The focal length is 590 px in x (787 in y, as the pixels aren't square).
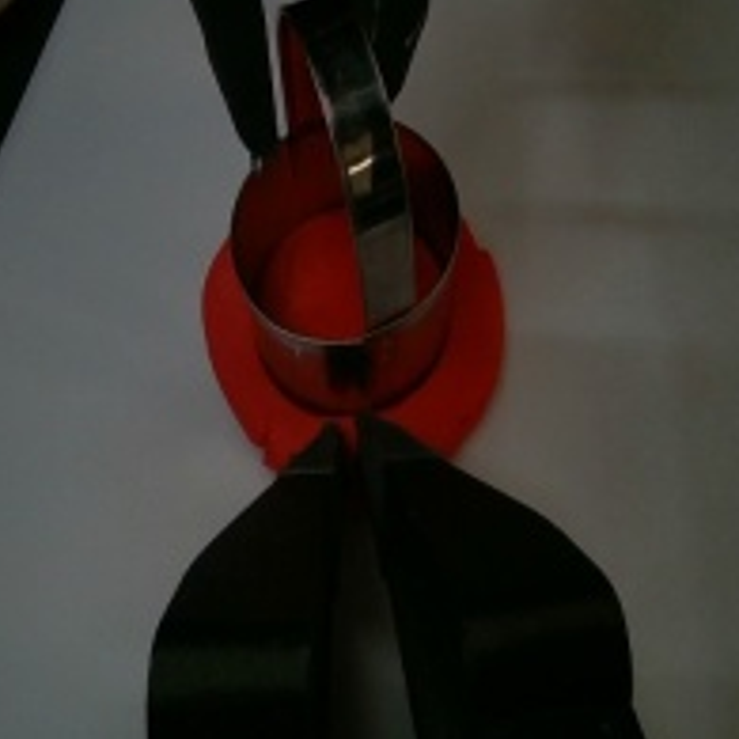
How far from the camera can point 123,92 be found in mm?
216

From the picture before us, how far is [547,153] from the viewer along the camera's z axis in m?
0.193

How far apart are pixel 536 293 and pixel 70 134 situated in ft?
0.550

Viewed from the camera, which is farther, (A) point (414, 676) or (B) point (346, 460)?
(B) point (346, 460)

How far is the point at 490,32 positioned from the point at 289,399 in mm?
137

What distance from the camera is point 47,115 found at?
213 mm

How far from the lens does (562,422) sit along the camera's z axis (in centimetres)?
15.6

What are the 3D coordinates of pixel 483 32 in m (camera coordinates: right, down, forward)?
(0.041, -0.092, 0.217)

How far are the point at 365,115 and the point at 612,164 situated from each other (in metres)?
0.112

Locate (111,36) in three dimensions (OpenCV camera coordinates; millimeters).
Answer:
(-102, -99, 228)

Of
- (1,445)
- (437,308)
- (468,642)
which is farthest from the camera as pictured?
(1,445)

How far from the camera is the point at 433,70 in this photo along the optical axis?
8.28 inches

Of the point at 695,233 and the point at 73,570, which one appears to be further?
the point at 695,233

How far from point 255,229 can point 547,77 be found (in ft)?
0.395

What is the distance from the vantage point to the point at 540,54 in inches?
8.33

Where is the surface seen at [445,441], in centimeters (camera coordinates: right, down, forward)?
(1.8, 1.3, 14.2)

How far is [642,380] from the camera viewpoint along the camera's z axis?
16.1cm

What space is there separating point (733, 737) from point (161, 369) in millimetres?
156

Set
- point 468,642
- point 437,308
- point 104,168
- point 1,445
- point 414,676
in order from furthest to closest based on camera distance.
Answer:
point 104,168 → point 1,445 → point 437,308 → point 414,676 → point 468,642

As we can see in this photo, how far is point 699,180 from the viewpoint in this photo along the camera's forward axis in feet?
0.615

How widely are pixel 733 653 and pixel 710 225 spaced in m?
0.095

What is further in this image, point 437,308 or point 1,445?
point 1,445

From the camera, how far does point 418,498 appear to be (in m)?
0.104
